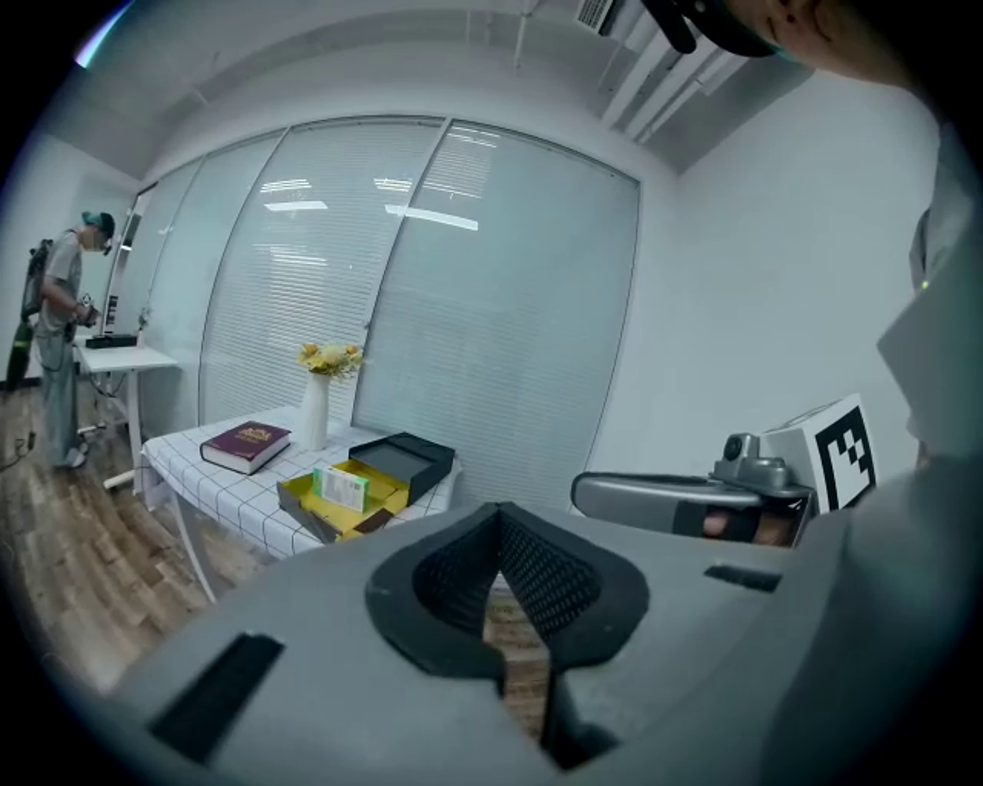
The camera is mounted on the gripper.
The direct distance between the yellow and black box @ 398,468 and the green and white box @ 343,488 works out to 163mm.
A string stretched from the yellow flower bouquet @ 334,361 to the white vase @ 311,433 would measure 231mm.
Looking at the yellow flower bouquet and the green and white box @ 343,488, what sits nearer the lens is the green and white box.
